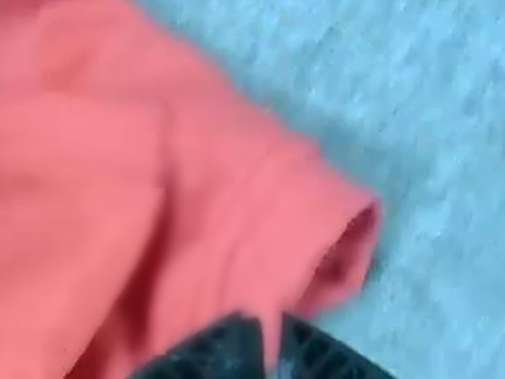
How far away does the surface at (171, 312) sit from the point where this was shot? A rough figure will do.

About 22 cm from the camera.

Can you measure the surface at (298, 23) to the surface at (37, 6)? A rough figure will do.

Looks like 7 cm.

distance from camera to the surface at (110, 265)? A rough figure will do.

Around 21 cm.

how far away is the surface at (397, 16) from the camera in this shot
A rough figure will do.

The surface at (397, 16) sits about 23 cm away.

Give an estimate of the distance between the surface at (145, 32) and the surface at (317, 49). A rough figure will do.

I get 5 cm.

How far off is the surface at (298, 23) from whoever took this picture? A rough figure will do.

That's 23 cm.

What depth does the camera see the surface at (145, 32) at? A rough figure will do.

Depth: 22 cm.

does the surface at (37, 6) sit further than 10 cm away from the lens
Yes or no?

yes

